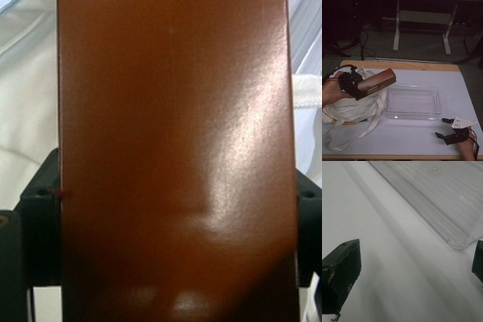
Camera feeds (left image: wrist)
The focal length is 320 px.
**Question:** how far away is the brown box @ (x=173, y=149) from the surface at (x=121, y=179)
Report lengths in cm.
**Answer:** 1.4 cm.

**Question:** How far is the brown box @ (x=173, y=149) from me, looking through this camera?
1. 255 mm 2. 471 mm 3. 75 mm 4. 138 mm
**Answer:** 3. 75 mm

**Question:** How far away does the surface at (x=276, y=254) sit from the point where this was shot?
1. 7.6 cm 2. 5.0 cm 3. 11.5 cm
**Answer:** 1. 7.6 cm

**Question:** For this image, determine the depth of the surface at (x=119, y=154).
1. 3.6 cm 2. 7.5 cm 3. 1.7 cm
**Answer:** 2. 7.5 cm

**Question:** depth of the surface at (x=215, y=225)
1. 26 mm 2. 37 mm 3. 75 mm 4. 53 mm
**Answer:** 3. 75 mm

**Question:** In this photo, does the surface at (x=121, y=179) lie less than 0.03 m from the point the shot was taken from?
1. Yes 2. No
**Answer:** 2. No

